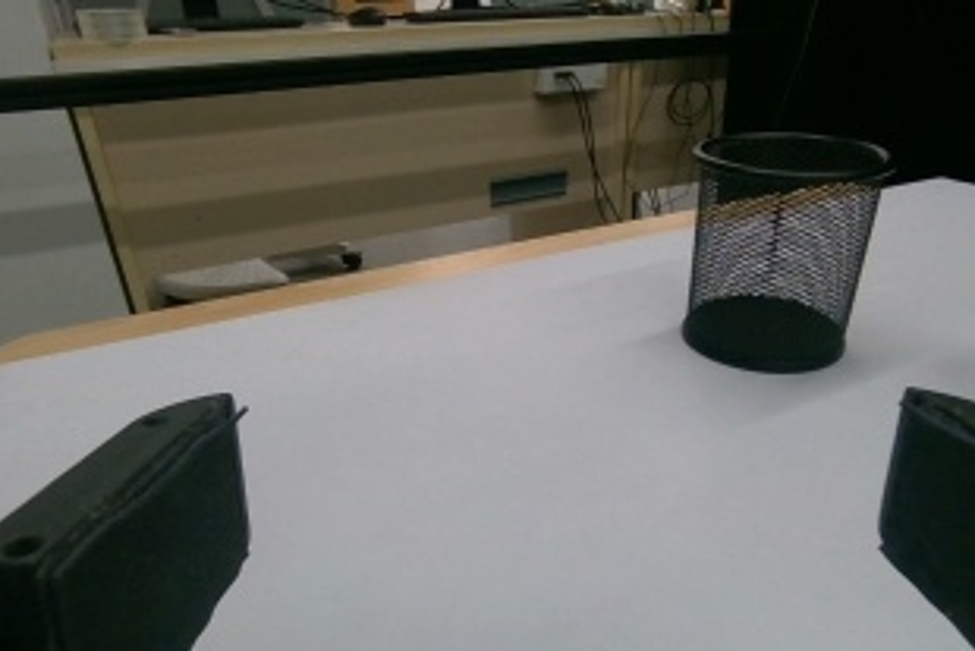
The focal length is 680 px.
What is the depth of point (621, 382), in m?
0.33
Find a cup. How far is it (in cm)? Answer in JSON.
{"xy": [784, 250], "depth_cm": 30.8}
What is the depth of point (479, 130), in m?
1.51
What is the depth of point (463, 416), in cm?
30.8
